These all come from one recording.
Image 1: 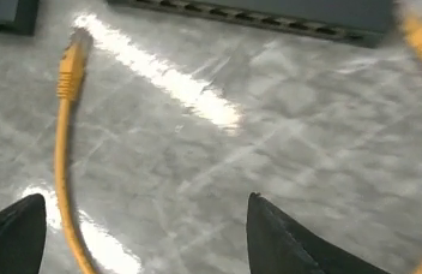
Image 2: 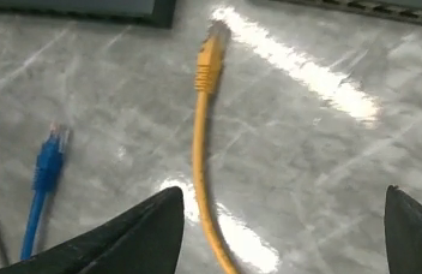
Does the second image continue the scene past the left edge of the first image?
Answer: Yes
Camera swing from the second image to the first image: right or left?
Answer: Right
